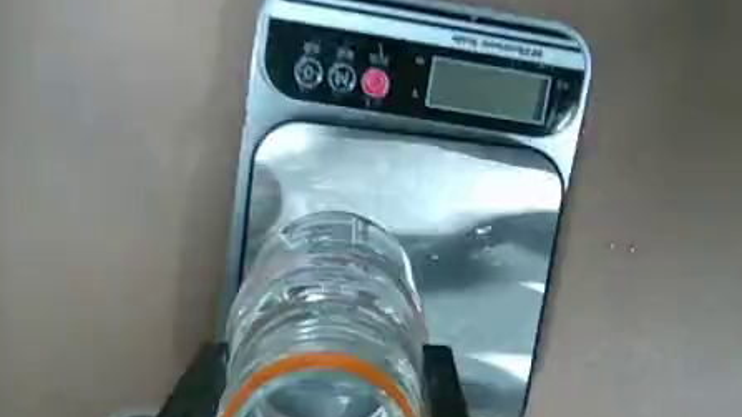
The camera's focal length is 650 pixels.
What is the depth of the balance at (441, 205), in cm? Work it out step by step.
Real size: about 14.6 cm
Opposite edges: (239, 165), (558, 229)
Size in the image = sqrt((558 - 239)^2 + (229 - 165)^2) = 325 px
Depth = focal length * real size / size in the image = 650 * 14.6 / 325 = 29.2 cm
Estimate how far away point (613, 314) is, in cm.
32.8
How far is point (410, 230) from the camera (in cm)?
28.7
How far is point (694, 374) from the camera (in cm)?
33.8
